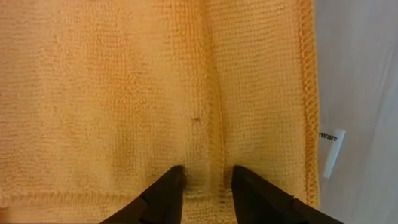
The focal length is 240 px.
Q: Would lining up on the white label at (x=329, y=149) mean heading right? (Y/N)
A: Y
